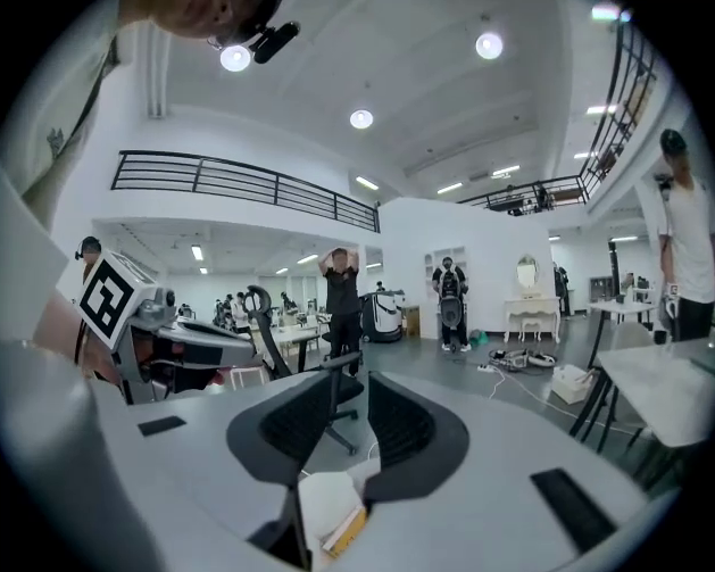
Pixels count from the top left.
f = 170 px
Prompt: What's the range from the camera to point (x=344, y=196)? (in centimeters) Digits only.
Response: 420.6

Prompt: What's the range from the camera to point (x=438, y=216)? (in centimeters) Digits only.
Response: 367.5

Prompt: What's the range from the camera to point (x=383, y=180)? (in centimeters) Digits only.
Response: 551.9

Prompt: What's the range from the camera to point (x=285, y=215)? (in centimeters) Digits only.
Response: 299.9

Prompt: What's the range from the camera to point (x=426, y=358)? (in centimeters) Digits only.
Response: 243.4

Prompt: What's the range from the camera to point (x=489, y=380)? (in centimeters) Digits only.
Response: 152.1

